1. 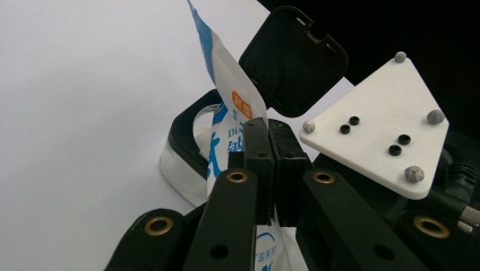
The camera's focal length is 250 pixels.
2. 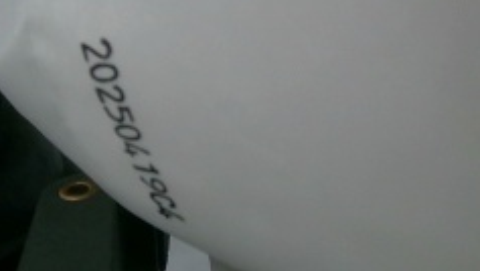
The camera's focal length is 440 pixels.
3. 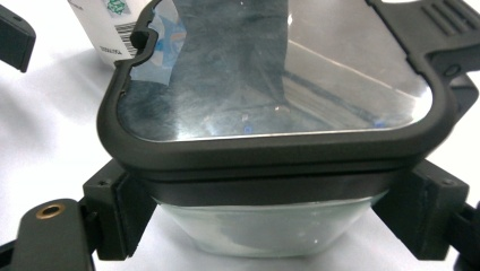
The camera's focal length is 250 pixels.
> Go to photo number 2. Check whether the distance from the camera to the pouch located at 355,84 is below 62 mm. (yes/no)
yes
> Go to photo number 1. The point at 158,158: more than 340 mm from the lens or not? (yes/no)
no
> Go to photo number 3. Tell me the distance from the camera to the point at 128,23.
156 mm
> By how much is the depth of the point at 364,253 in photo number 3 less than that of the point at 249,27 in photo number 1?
309 mm
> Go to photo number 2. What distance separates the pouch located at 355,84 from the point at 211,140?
21 mm
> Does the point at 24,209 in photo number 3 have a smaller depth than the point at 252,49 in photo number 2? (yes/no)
no
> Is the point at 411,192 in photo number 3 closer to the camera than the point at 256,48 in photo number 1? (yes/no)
yes
